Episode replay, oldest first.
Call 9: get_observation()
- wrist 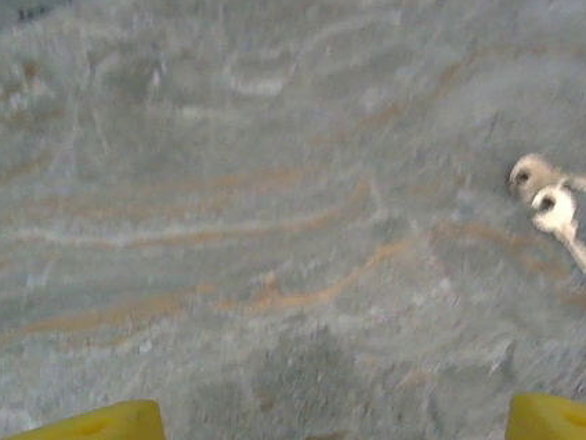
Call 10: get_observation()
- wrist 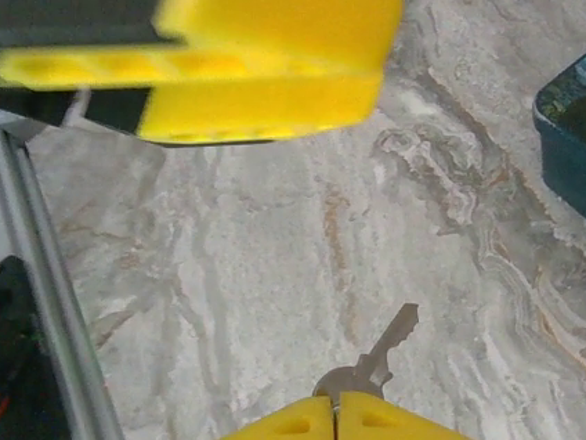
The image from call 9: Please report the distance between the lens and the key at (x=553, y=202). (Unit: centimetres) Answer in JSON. {"estimate_cm": 17.9}
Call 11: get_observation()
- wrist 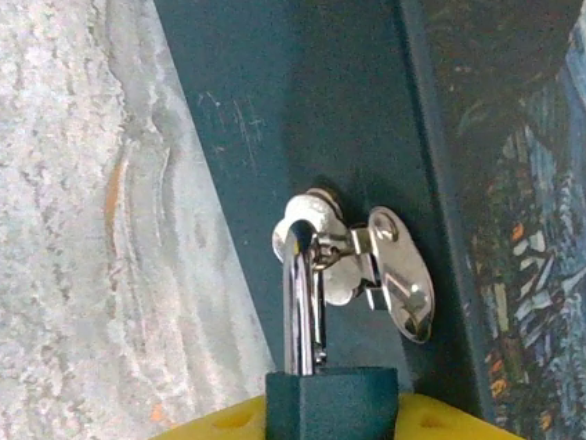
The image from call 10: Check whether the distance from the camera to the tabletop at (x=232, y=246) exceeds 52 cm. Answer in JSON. {"estimate": false}
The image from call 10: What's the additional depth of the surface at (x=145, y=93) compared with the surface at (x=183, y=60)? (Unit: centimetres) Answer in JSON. {"estimate_cm": 6.3}
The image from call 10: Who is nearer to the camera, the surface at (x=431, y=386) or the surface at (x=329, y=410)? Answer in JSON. {"estimate": "surface at (x=329, y=410)"}
